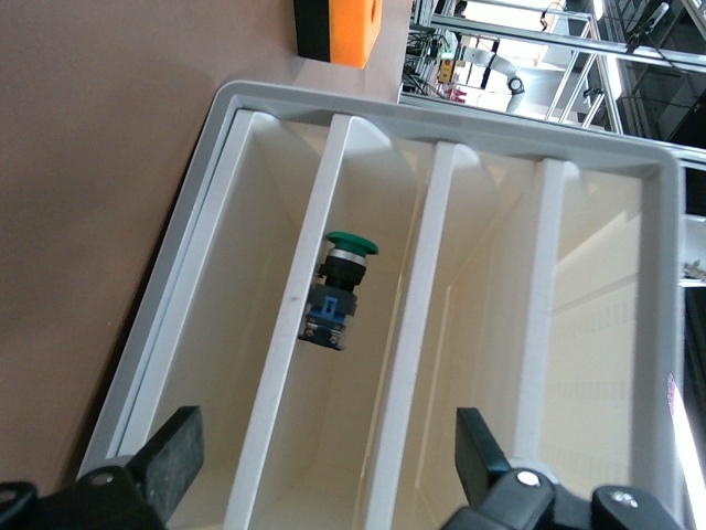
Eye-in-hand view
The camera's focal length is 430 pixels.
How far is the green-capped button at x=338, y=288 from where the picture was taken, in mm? Around 288 mm.
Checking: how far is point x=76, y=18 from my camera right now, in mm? I'd estimate 165 mm.
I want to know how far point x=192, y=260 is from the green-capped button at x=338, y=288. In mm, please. Estimated: 94 mm.
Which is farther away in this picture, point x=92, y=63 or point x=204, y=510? Point x=204, y=510 is further.
